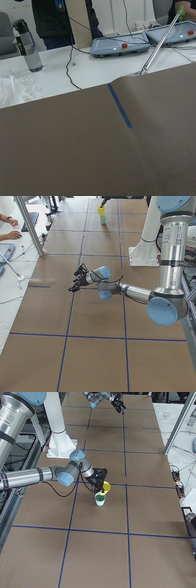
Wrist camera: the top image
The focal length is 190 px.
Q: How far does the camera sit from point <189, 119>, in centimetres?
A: 39.7 cm.
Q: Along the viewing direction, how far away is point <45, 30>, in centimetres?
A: 128.4 cm.
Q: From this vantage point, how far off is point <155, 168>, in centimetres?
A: 32.1 cm.
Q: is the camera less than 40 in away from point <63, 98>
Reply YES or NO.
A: YES.
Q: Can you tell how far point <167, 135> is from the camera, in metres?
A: 0.372 m.
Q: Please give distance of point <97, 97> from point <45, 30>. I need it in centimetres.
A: 95.6 cm.
